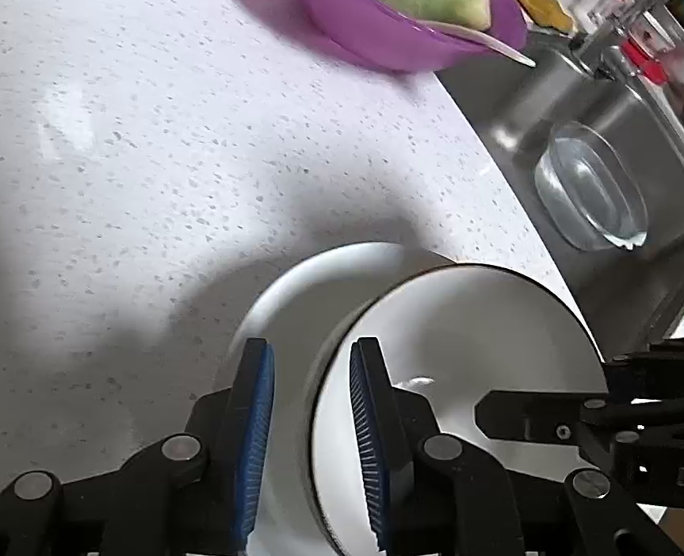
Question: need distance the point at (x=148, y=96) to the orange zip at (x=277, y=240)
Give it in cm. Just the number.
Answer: Not in this picture

Question: Let me know the depth of the point at (x=131, y=349). Give it in cm. Just the number.
Answer: 18.3

Question: Give a pixel on the purple bowl, and its distance along the optical axis in cm.
Answer: (x=349, y=15), 26.4 cm

Question: Could you estimate how far the point at (x=395, y=28) is from the camera (cm)? Just the number.
Answer: 25.6

